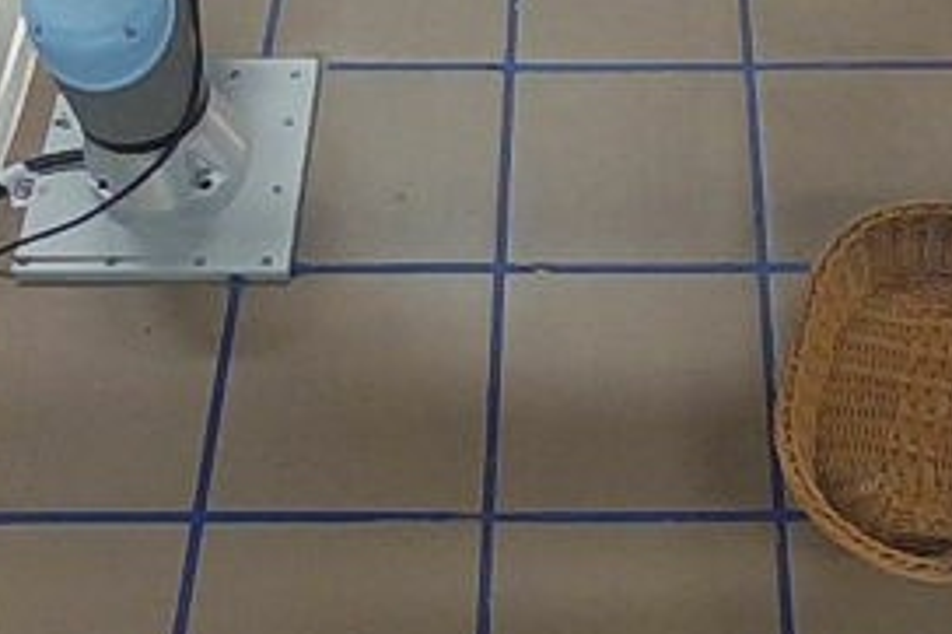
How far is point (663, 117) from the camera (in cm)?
126.8
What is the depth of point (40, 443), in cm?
109.7
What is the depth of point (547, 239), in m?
1.20
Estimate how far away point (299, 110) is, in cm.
125.9
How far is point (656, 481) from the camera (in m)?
1.08
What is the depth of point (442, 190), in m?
1.23
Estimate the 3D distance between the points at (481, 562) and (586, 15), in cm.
59.3
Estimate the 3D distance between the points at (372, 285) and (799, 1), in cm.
53.8
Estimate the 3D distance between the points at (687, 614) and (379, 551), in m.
0.26
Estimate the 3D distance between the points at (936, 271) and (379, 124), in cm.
55.0
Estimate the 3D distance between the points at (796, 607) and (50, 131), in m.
0.83
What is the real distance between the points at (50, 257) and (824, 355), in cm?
70.3
